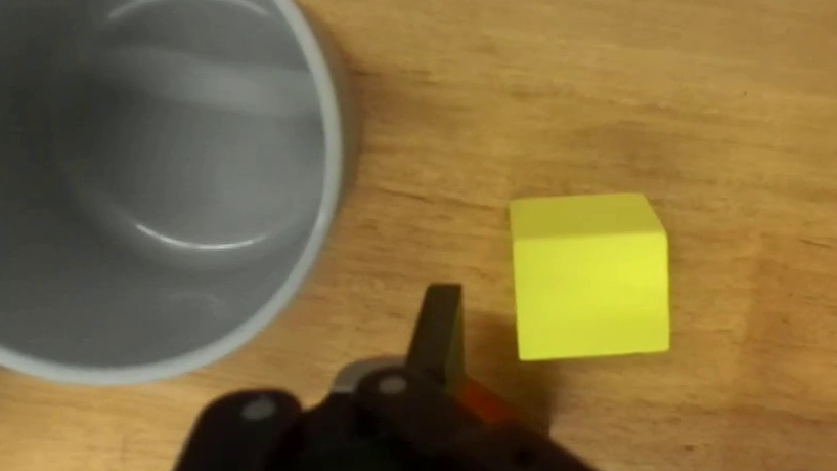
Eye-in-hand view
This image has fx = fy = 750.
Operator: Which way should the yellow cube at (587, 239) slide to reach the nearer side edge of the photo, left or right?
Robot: Right
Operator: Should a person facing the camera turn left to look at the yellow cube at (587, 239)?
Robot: Yes
